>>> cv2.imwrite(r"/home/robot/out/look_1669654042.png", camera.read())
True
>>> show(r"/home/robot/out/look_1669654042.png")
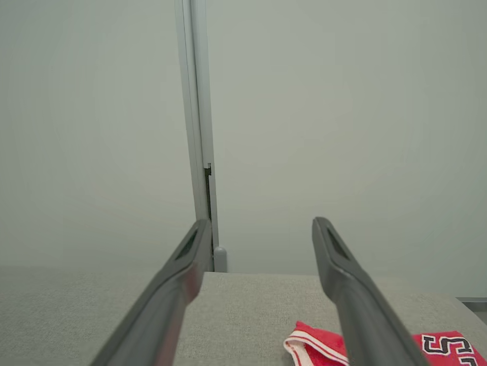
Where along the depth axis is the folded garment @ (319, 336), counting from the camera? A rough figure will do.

around 26 cm

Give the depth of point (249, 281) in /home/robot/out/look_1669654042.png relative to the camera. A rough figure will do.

around 42 cm

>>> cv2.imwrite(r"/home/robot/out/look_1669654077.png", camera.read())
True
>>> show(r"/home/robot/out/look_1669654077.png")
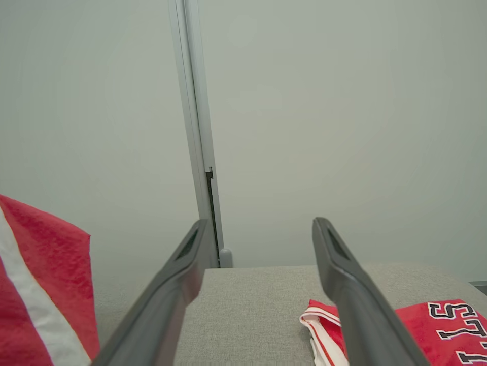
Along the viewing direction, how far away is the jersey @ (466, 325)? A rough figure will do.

around 24 cm

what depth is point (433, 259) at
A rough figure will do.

around 71 cm

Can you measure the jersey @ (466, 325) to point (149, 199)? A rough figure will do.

around 73 cm

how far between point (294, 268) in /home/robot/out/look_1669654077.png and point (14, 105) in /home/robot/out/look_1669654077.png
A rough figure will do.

around 85 cm

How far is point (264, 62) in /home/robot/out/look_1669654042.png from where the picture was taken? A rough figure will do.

around 61 cm

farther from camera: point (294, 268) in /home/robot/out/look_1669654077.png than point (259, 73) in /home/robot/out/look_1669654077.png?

nope

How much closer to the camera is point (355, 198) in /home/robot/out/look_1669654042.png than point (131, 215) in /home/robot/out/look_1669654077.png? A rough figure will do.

10 cm

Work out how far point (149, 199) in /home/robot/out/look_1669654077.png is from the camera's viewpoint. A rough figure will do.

around 75 cm

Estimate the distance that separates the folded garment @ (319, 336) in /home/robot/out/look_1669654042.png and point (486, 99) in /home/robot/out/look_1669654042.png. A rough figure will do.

around 68 cm

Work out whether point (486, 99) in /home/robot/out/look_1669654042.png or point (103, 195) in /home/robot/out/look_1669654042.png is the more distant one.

point (103, 195) in /home/robot/out/look_1669654042.png

